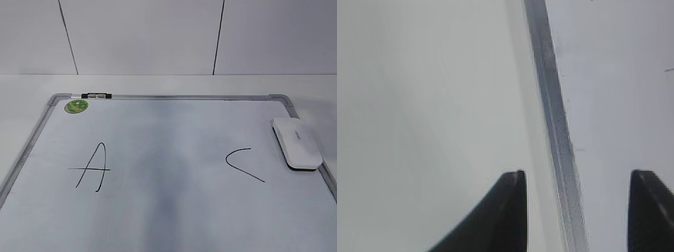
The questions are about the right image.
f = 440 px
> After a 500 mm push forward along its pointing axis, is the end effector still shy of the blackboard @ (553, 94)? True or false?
false
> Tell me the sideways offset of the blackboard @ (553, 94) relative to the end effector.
19 mm left
